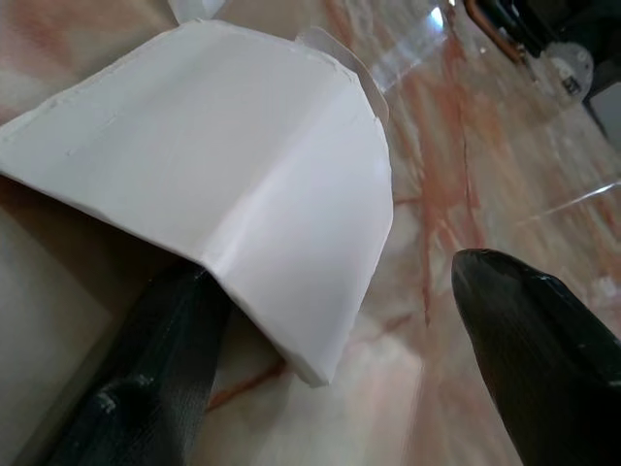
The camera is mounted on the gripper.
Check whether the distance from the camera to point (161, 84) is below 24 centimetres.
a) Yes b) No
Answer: a
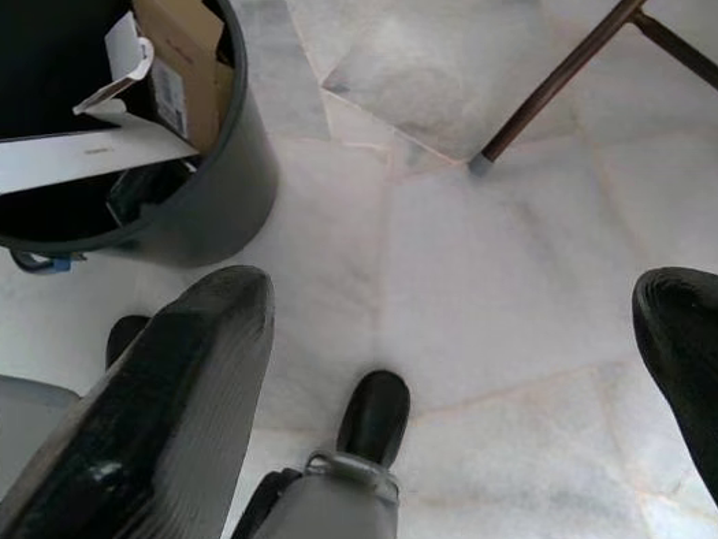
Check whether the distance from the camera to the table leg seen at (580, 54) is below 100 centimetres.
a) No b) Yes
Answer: b
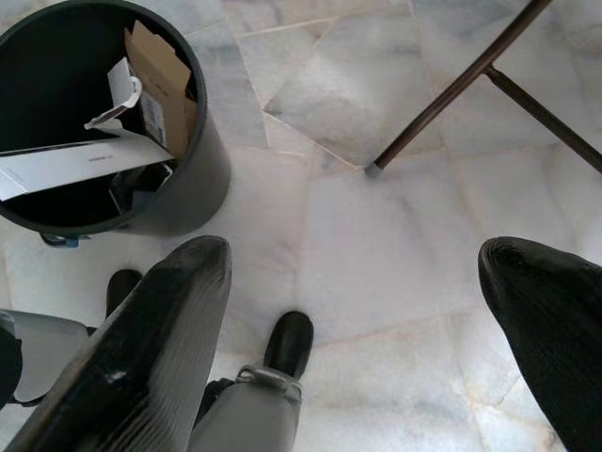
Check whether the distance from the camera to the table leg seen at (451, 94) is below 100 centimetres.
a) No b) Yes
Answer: b
